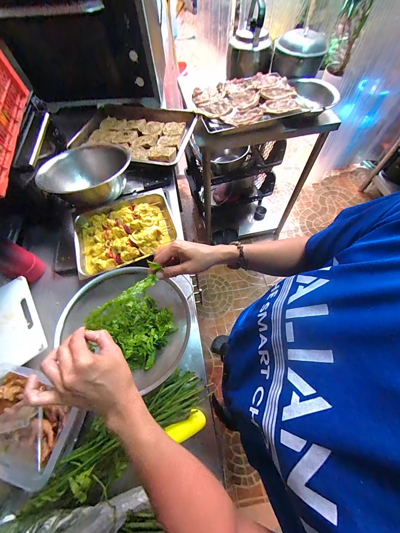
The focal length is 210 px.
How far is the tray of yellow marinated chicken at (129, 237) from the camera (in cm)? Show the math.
Edge pixels: (75, 248), (172, 219)
Real size ≈ 28.4 cm
Apparent size = √((172 − 75)² + (248 − 219)²) = 101 px
Distance = focal length × real size ÷ apparent size = 210 × 28.4 ÷ 101 = 59.0 cm
